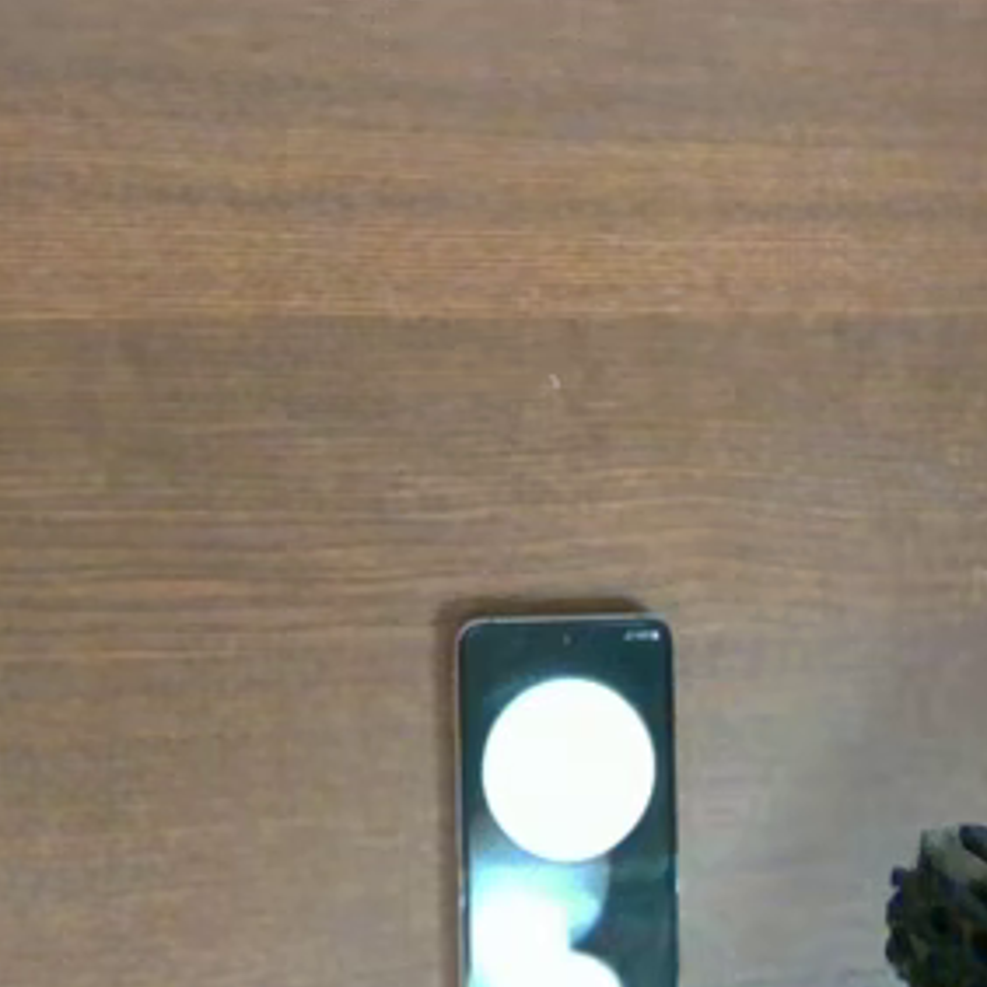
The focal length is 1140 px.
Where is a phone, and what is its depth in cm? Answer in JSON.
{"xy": [565, 810], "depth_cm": 36.1}
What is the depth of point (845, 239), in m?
0.400
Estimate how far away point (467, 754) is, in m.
0.357
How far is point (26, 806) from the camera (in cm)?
34.0
